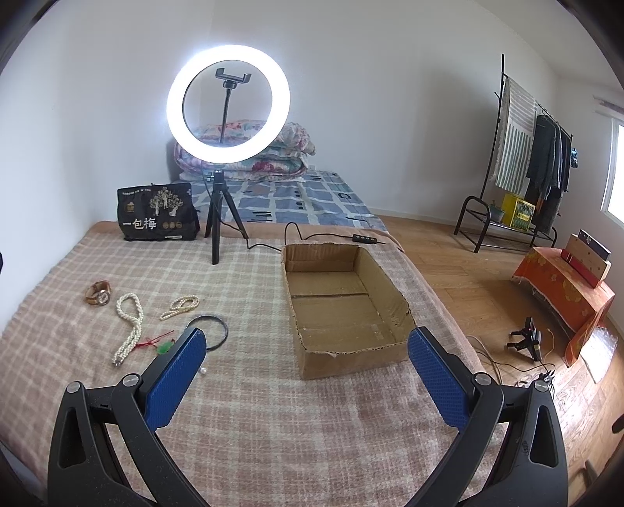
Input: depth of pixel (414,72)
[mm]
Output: 1272 mm
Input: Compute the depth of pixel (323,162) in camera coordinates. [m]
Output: 1.660 m
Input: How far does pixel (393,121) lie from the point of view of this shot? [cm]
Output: 149.8 cm
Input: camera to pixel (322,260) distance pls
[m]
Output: 0.498 m
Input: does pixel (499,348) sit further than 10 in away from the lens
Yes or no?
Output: yes
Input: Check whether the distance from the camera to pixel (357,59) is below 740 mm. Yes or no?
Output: no
